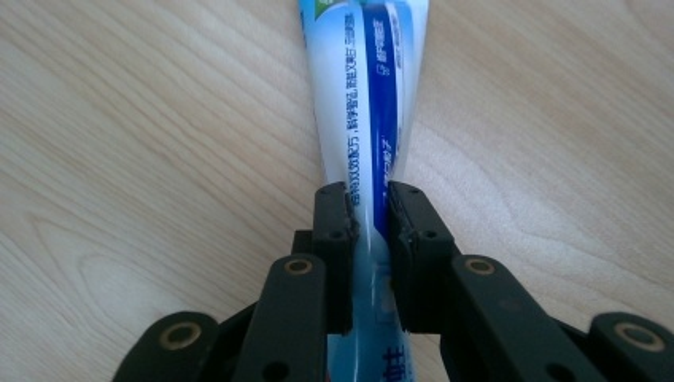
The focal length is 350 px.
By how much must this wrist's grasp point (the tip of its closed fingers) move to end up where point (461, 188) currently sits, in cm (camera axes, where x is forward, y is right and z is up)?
(3.7, 4.5, 0.7)

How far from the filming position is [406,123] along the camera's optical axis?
0.125 metres

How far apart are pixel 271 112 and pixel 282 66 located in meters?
0.021

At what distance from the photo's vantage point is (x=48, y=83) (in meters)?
0.156

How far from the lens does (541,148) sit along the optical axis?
0.149 metres

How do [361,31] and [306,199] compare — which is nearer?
[361,31]

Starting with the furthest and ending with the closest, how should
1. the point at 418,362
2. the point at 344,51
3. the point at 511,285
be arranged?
the point at 418,362 → the point at 344,51 → the point at 511,285

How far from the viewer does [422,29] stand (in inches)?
5.23

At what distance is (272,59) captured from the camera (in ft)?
0.506

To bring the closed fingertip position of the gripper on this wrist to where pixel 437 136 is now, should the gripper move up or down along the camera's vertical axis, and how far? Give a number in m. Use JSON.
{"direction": "up", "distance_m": 0.030}

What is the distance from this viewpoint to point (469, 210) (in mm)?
149

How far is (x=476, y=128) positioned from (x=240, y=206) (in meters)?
0.108

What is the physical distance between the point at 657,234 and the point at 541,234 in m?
0.049

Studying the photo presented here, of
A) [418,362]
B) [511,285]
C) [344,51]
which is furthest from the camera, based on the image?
[418,362]

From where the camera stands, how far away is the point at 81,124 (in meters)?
0.154

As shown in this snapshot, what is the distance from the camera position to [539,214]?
148mm

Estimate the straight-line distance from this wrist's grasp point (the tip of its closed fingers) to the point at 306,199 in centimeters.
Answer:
4.4

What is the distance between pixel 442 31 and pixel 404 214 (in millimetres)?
106

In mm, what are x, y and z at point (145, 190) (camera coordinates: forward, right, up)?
(152, -84, 0)

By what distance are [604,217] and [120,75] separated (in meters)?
0.223

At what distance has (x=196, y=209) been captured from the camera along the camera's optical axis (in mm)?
151

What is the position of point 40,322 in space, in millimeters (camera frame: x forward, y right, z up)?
(150, -129, -58)

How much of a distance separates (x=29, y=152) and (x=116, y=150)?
40mm

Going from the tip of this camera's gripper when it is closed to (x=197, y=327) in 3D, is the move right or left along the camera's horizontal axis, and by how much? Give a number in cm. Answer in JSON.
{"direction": "left", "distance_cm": 3.2}

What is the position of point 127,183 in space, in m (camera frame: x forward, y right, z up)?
(0.152, -0.092, 0.003)

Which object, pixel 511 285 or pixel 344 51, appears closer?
pixel 511 285
